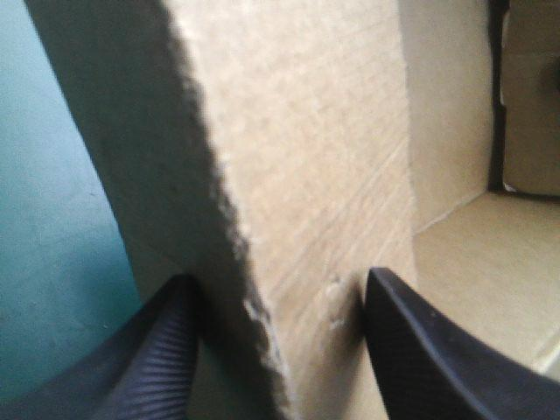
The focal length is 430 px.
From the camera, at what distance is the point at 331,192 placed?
0.11 m

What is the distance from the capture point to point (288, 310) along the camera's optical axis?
9.7 cm

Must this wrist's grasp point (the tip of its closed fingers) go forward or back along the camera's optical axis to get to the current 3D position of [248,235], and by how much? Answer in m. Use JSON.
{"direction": "back", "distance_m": 0.034}

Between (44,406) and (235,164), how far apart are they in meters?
0.05

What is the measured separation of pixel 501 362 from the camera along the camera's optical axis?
0.239 ft

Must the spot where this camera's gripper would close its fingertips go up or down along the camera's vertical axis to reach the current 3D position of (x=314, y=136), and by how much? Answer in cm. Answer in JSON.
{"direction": "up", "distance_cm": 4.4}

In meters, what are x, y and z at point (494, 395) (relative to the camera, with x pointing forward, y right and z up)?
(0.062, 0.031, -0.030)

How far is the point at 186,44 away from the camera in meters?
0.07

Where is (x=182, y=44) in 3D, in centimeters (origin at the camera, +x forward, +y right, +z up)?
(7.3, -1.6, 2.4)

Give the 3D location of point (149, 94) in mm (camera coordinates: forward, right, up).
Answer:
(88, -26, 19)

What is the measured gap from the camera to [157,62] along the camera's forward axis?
8.0cm

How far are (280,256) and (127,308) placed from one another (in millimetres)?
246

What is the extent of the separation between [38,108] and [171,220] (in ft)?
0.90

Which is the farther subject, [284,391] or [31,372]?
[31,372]

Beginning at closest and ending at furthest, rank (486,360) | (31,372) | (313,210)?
(486,360), (313,210), (31,372)

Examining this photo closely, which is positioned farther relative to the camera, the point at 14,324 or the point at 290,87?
the point at 14,324

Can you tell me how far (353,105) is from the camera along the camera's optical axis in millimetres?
125

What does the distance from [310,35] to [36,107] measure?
0.29m

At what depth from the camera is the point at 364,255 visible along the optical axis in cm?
13.1

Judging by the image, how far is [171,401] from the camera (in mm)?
93

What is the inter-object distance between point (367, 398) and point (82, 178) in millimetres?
263

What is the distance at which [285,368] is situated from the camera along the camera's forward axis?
0.10 meters

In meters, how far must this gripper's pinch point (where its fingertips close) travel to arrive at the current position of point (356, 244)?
0.03

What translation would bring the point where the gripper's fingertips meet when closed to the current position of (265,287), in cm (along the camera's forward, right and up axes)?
(-2.9, -0.4, 1.1)

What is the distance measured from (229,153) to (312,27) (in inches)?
1.69

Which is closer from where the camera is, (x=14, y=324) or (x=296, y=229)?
(x=296, y=229)

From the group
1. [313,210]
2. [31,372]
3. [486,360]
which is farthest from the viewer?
[31,372]
